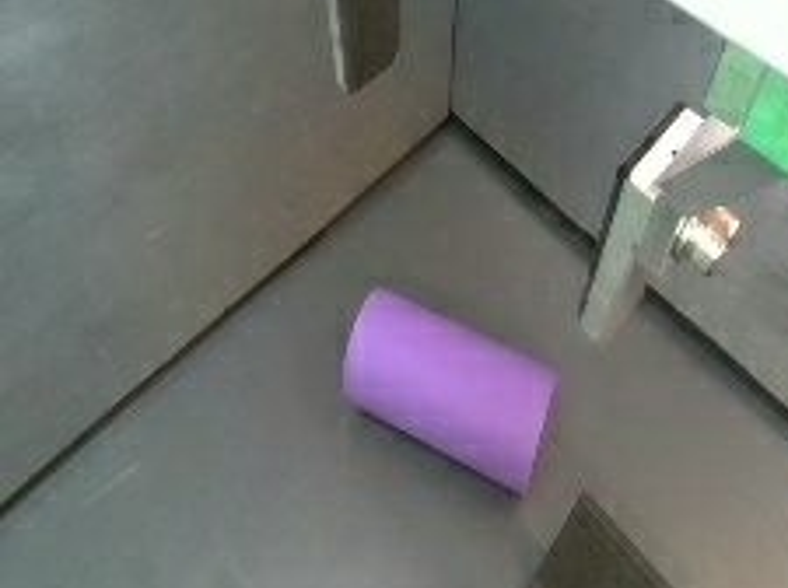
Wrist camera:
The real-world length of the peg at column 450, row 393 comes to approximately 98 mm.
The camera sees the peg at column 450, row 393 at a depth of 264 mm.
